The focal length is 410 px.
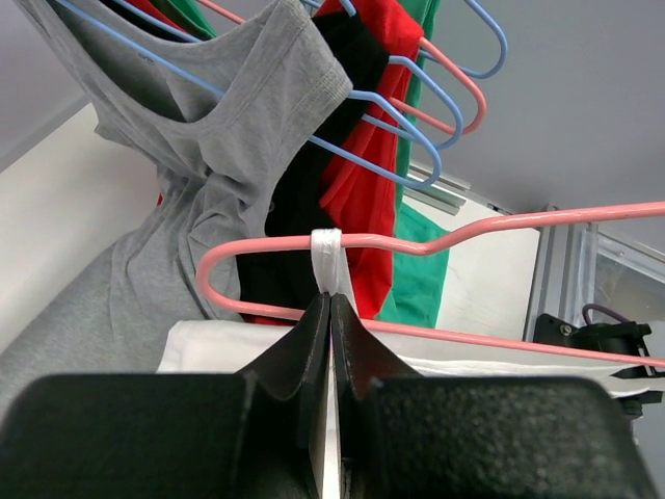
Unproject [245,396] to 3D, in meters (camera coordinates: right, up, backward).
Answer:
(-0.008, -0.013, -0.037)

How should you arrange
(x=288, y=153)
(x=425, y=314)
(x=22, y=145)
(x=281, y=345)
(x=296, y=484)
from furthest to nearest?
(x=22, y=145) > (x=425, y=314) > (x=288, y=153) > (x=281, y=345) > (x=296, y=484)

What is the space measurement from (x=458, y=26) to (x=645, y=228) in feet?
1.421

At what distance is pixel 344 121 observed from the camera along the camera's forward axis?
250 millimetres

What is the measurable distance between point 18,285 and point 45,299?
3.6cm

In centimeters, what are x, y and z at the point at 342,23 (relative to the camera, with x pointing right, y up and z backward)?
(0.4, 11.9, -20.7)

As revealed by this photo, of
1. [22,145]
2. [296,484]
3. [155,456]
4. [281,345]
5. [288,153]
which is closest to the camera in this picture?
[155,456]

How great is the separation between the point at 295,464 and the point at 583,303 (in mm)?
636

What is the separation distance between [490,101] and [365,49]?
1.387 ft

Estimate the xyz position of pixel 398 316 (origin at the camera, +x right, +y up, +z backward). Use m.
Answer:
(0.076, -0.073, -0.489)

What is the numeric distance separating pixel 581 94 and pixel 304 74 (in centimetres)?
47.6

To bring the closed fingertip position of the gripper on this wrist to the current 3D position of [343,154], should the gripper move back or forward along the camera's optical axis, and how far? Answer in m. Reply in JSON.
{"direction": "forward", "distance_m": 0.079}

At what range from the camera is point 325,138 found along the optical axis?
0.854ft

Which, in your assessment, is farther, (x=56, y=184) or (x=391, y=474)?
(x=56, y=184)

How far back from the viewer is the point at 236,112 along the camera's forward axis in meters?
0.244

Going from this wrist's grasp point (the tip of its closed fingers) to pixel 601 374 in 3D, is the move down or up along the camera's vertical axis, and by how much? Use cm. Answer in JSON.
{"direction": "down", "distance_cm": 9.6}

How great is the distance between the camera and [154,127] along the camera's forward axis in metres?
0.331

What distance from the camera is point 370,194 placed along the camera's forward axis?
0.345m

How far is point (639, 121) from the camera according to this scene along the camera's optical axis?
512 mm

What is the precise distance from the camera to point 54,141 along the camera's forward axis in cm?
56.3

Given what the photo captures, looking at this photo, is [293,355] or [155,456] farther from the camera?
[293,355]

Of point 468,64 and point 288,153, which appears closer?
point 288,153

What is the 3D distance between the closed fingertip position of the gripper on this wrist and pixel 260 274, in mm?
283

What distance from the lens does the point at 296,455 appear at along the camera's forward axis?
60mm

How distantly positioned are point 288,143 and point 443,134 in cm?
45.8

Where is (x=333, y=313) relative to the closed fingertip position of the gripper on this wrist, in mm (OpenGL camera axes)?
(1, 0, 26)

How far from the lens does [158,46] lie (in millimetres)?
245
